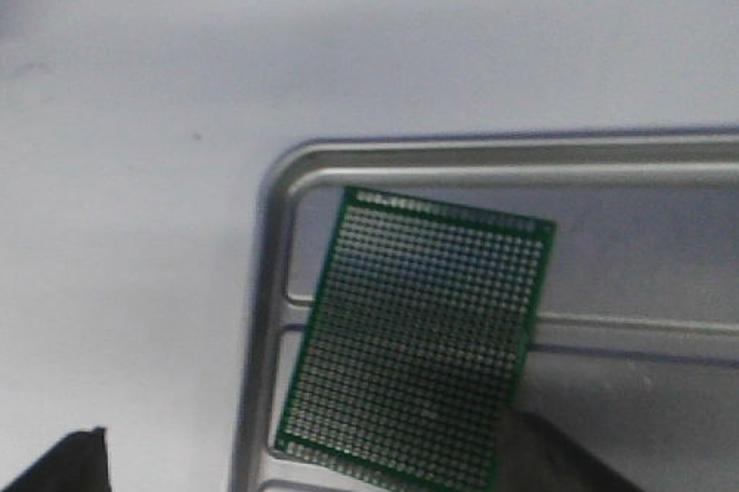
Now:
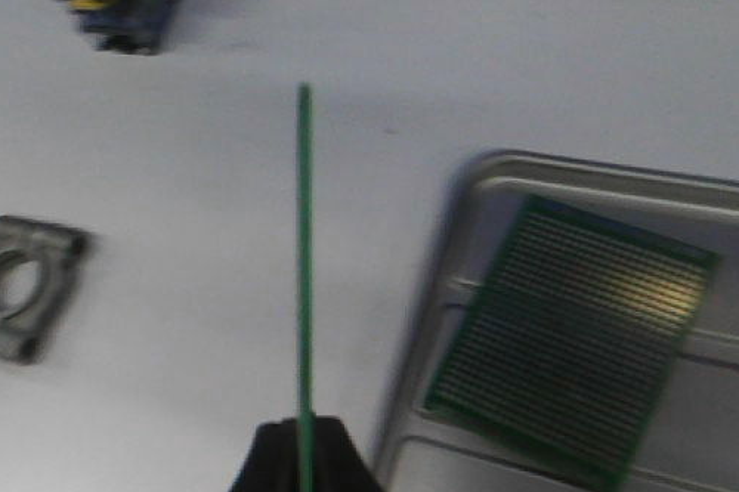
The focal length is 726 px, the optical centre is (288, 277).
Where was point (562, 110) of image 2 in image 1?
[374, 76]
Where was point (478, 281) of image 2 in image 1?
[309, 295]
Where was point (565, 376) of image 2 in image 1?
[411, 391]
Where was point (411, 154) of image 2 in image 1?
[225, 160]
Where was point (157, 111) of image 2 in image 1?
out of view
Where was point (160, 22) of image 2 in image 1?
out of view
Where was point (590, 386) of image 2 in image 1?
[438, 398]
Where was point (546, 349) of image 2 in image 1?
[388, 364]
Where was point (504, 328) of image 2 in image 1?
[343, 347]
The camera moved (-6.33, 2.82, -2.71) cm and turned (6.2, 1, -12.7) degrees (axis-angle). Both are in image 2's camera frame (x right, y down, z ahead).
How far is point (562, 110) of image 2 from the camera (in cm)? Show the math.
Same point in image 1: (374, 76)
Lens distortion: small
Without the rotation = (374, 76) rotated by (-6.2, -1, 12.7) degrees = (392, 180)
Disparity in x = 392 - 562 = -170 px
Pixels from centre = 392 - 288 = 104 px
Depth = (focal length * move right - pixels from centre * move ahead) / disparity = (726 * (-6.33) - 104 * (-2.71)) / (-170) = (-4595.58 - (-281.84)) / (-170) = -4313.74 / (-170) = 25.4 cm
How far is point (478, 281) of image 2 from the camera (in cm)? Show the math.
Same point in image 1: (309, 295)
Lens distortion: small
Without the rotation = (309, 295) rotated by (-6.2, -1, 12.7) degrees = (283, 376)
Disparity in x = 283 - 478 = -195 px
Pixels from centre = 283 - 288 = -5 px
Depth = (focal length * move right - pixels from centre * move ahead) / disparity = (726 * (-6.33) - (-5) * (-2.71)) / (-195) = (-4595.58 - 13.55) / (-195) = -4609.13 / (-195) = 23.6 cm
